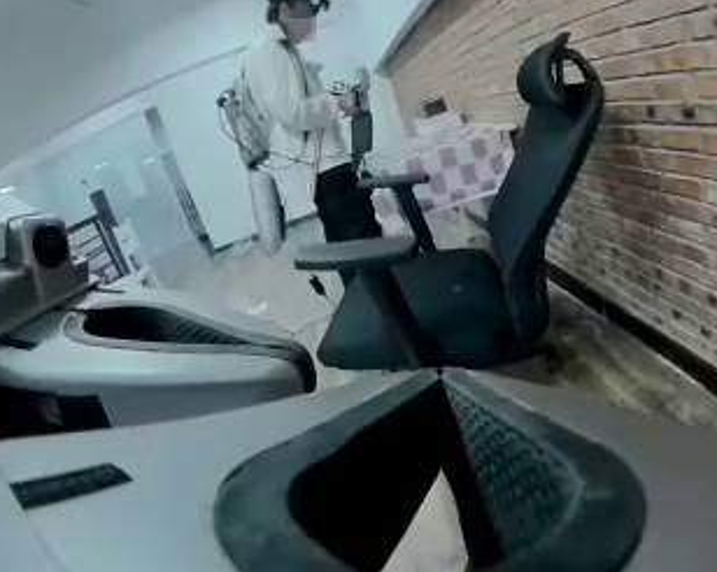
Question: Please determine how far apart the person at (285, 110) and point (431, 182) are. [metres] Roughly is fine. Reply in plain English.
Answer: The person at (285, 110) and point (431, 182) sit about 0.64 metres from each other.

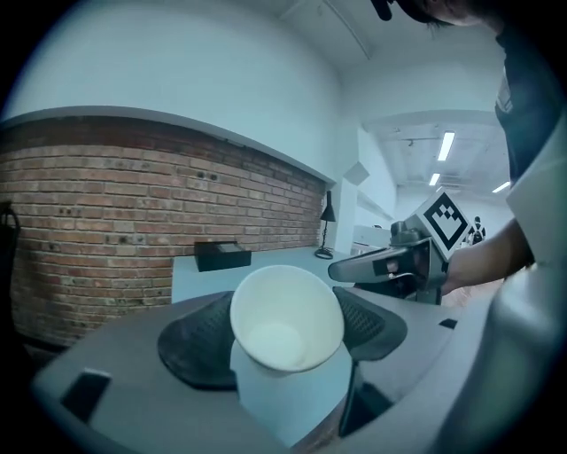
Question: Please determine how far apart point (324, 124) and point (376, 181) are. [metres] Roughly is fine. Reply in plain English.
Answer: Point (324, 124) and point (376, 181) sit about 1.78 metres from each other.

